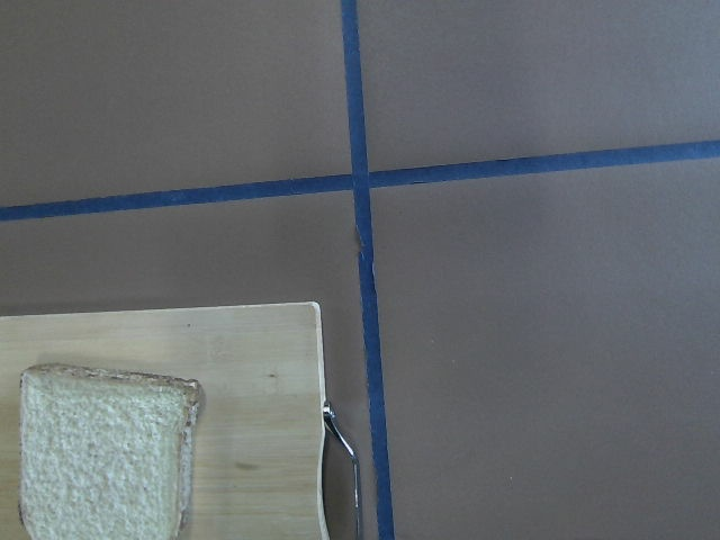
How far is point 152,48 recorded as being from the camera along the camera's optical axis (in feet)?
1.14

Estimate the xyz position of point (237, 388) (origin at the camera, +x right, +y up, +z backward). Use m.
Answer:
(-0.077, -0.075, -0.325)

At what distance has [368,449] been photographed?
33.2 centimetres

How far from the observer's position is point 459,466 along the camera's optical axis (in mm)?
328

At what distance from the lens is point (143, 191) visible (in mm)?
346

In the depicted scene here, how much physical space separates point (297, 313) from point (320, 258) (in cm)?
3.9

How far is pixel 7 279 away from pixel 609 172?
402mm

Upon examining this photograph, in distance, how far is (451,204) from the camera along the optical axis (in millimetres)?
329

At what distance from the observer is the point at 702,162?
316 mm

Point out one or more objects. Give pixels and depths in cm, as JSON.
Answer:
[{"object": "thin metal handle", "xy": [357, 483], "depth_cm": 33.1}]

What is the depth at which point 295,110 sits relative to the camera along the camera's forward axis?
13.30 inches

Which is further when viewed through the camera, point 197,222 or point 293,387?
point 197,222

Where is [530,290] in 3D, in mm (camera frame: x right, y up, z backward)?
(105, -14, -325)

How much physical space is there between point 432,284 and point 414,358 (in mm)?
49

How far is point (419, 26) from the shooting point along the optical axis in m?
0.33

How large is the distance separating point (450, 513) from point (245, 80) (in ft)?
1.01
